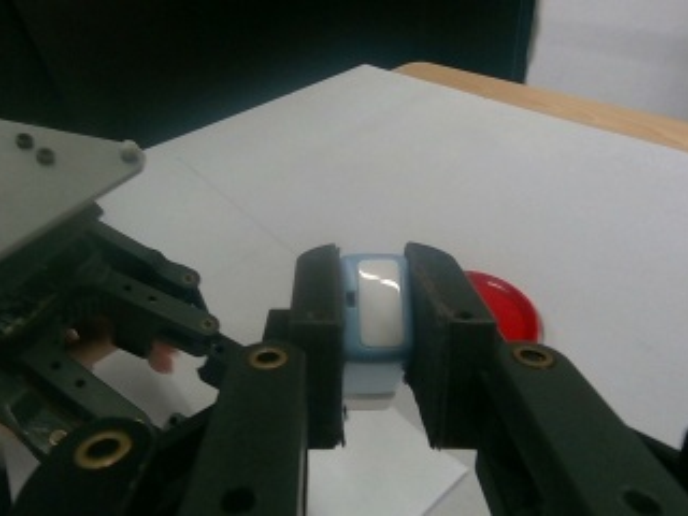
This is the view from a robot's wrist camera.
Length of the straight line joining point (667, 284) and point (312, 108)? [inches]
Around 15.1 in.

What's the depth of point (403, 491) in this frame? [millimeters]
Around 200 mm.

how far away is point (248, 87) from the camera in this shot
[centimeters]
Around 106.6 cm.

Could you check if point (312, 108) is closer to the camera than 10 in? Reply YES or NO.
NO.

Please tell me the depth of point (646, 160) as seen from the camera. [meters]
Around 0.380 m.

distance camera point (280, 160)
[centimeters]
Around 44.4 cm.

